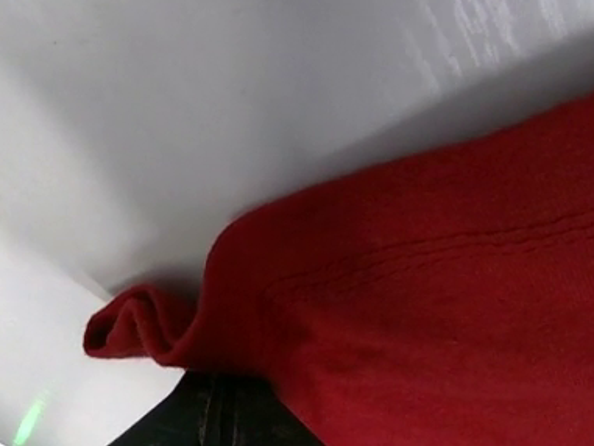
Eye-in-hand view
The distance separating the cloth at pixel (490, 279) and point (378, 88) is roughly 4.1 centimeters.
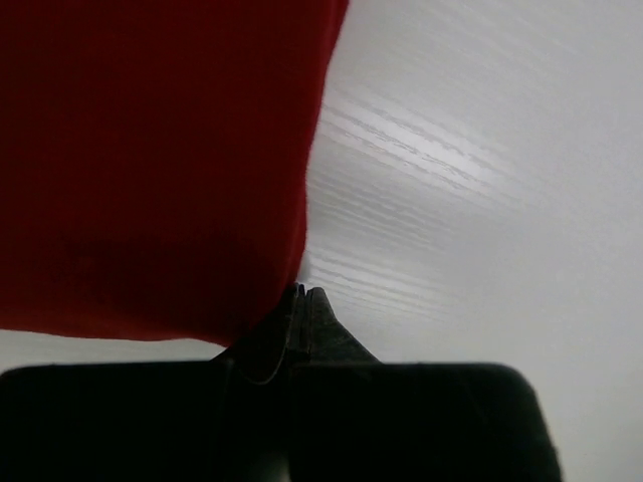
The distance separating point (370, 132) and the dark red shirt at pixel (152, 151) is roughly 7.1 centimeters.
